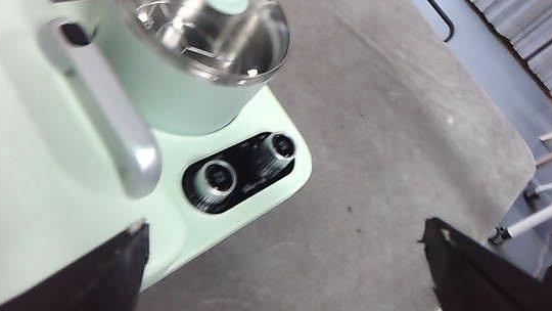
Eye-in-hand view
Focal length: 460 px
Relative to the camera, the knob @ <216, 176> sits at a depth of 39.1 cm.
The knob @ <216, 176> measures 3.9 cm across.
